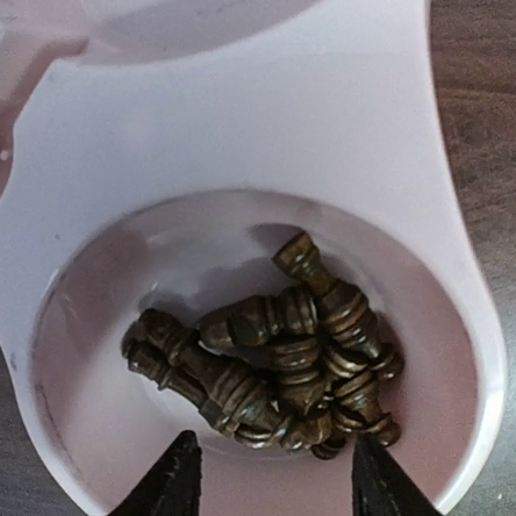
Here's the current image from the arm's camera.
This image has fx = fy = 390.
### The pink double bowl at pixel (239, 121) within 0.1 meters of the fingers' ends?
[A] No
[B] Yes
[B] Yes

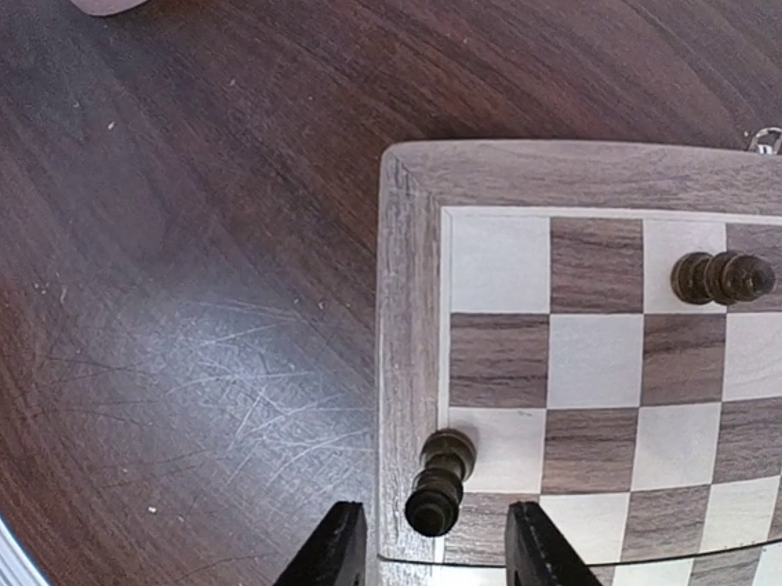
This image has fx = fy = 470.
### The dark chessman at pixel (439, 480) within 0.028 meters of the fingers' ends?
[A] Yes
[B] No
[A] Yes

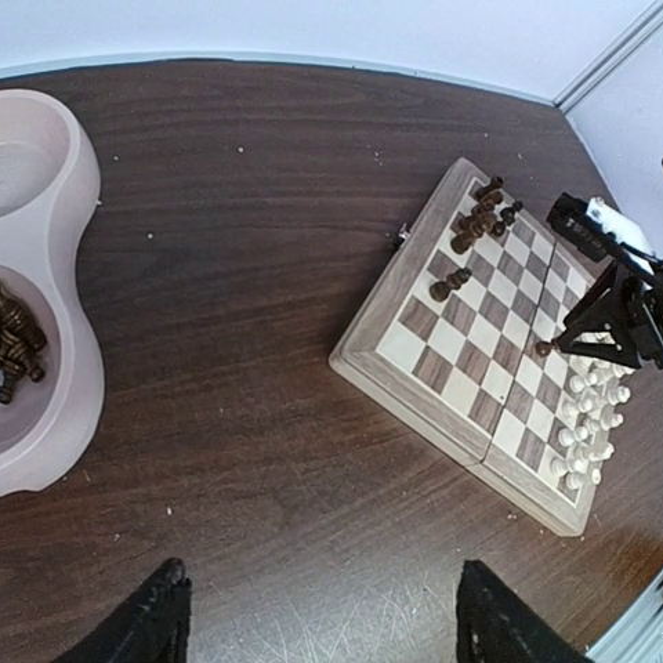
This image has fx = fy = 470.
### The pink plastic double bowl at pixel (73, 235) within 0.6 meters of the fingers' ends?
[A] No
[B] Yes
[B] Yes

